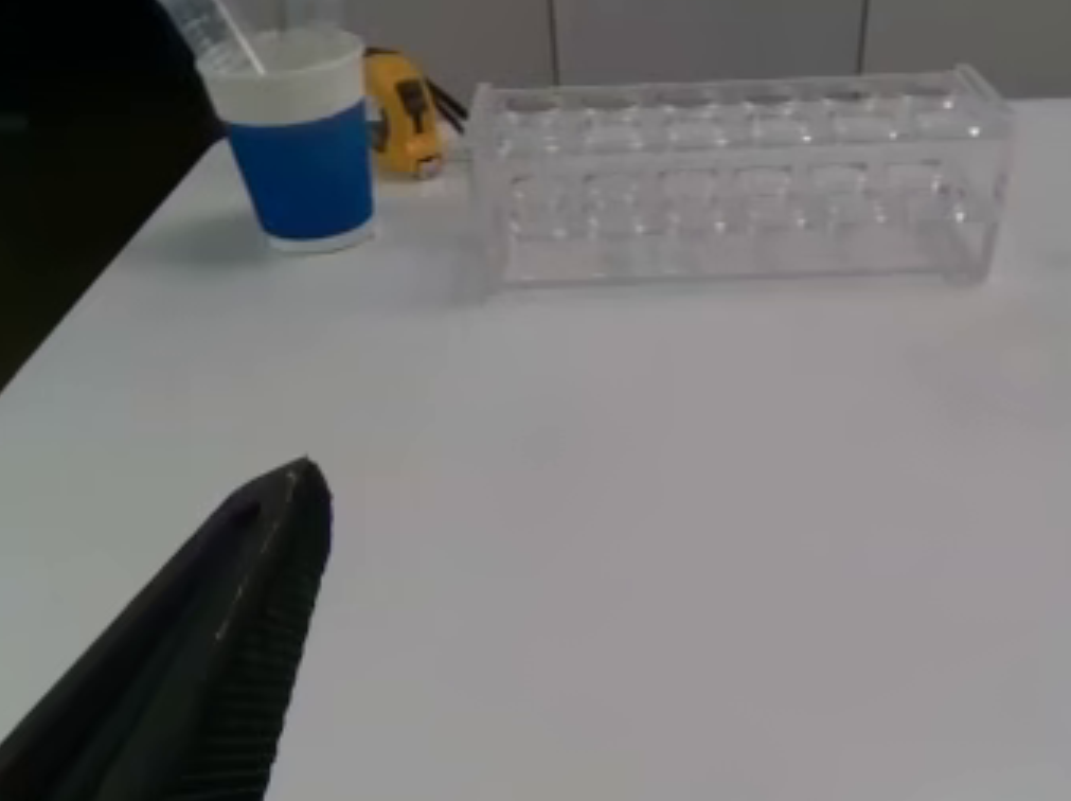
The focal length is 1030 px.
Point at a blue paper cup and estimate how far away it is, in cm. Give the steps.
Pixel: (290, 109)
Opposite edges: (279, 34), (295, 253)
Span in the image = sqrt((295 - 279)^2 + (253 - 34)^2) = 220 px
True span: about 10.1 cm
Depth = focal length * true span / span in the image = 1030 * 10.1 / 220 = 47.3 cm
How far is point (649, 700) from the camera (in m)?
0.292
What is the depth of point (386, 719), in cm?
29.1
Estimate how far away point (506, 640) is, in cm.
31.2
